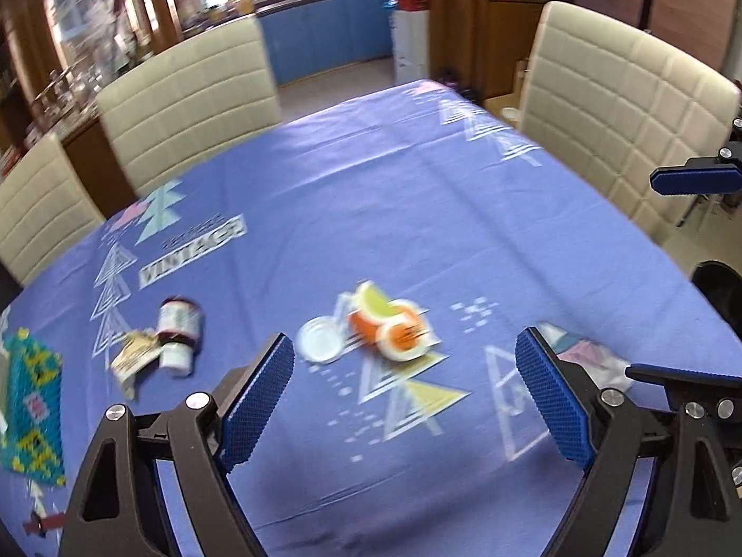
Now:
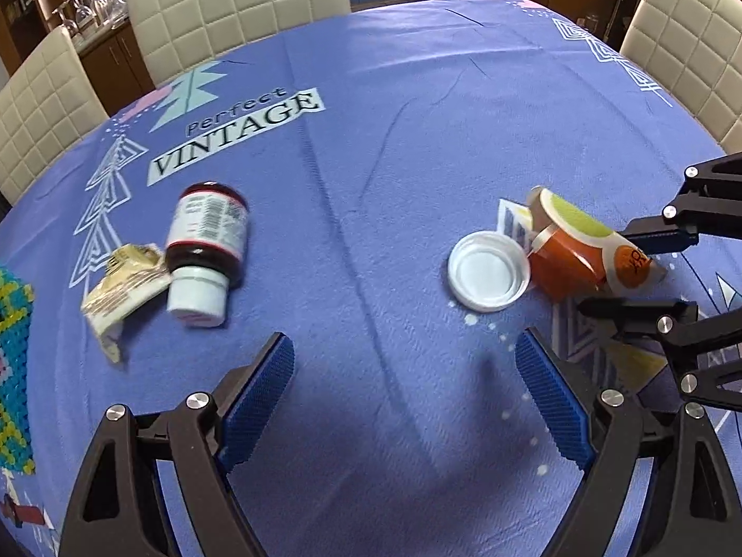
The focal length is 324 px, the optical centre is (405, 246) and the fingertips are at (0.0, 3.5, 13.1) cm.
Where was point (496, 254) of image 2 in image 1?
[328, 330]
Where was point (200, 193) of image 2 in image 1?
[172, 303]
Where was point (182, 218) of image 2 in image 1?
[164, 318]
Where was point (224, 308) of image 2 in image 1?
[191, 364]
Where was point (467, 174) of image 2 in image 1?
[323, 276]
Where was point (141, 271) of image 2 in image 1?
[144, 346]
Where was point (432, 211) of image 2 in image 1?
[299, 305]
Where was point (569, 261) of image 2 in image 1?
[365, 333]
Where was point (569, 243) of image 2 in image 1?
[362, 323]
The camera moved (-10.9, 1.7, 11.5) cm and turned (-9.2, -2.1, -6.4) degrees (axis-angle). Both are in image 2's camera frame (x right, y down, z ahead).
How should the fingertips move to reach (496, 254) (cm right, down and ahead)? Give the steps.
In image 1: (328, 330)
Lens distortion: small
Without the rotation = (328, 330) rotated by (9.2, 2.1, 6.4) degrees = (337, 268)
Parallax in x = 337 − 496 = -159 px
Pixels from centre = 337 − 405 = -68 px
Depth = (focal length × move right − pixels from centre × move ahead) ÷ parallax = (324 × (-10.9) − (-68) × 11.5) ÷ (-159) = (-3531.6 − (-782)) ÷ (-159) = -2749.6 ÷ (-159) = 17.3 cm
Right of the camera = (x − centre x) × depth ÷ focal length = (496 − 405) × 17.3 ÷ 324 = 4.9 cm
Down from the camera = (y − centre y) × depth ÷ focal length = (254 − 246) × 17.3 ÷ 324 = 0.4 cm
Offset = (right, down, depth) − fingertips = (4.9, 0.4, 17.3) − (0.0, 3.5, 13.1) = (4.9, -3.1, 4.2) cm
Between the fingers? no
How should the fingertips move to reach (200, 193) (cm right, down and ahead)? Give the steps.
In image 1: (172, 303)
Lens distortion: too large to triangulate
Depth by eye ≈ 14.3 cm
Right of the camera ≈ -10.7 cm
Down from the camera ≈ -2.8 cm
Offset = (right, down, depth) − fingertips = (-10.7, -2.8, 14.3) − (0.0, 3.5, 13.1) = (-10.7, -6.3, 1.2) cm
Between the fingers? no
